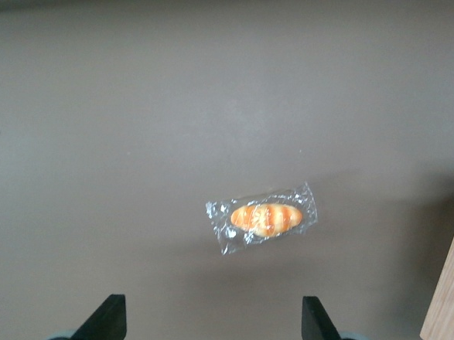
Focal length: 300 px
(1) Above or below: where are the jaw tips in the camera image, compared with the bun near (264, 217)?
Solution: In the camera image, the jaw tips are below the bun near (264, 217).
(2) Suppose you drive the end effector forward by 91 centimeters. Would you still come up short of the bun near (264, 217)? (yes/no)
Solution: no
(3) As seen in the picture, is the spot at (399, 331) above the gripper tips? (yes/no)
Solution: No.
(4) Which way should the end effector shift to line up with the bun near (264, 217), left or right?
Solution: Aligning the TCP with the bun near (264, 217) requires a shift to the right.
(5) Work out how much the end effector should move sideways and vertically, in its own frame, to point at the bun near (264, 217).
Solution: Aligning the claw with the bun near (264, 217) in the gripper's frame takes 7.2 centimeters right and 6.5 centimeters down.
